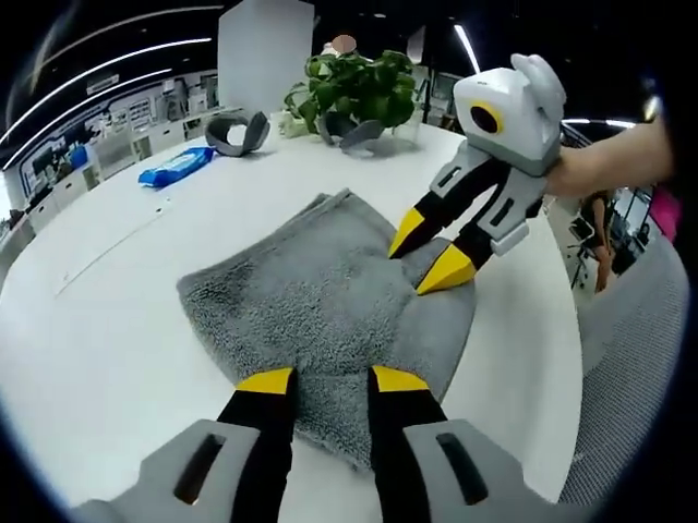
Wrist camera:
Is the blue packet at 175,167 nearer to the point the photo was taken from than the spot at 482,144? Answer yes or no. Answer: no
